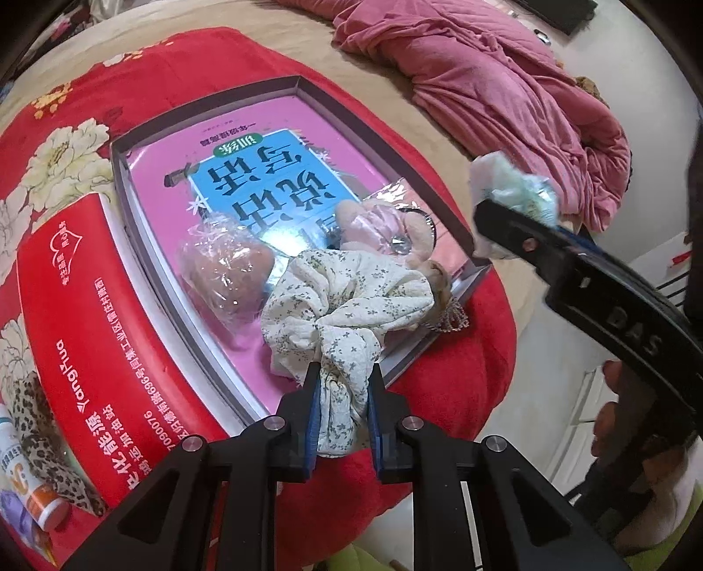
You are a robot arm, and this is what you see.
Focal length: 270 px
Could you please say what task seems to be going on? Sorting hair accessories with a box
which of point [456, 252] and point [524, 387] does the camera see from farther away I'd go with point [524, 387].
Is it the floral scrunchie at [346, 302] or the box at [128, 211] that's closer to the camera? The floral scrunchie is closest.
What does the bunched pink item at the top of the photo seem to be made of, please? It seems to be made of soft fabric.
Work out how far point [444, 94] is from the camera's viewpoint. It's roughly 11.7 inches from the lens.
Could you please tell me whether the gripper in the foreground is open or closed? The gripper is closed on an item, with its jaws pinching it.
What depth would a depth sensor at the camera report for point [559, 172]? Depth: 12.8 inches.
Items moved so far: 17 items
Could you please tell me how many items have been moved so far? So far, 17 items have been moved.
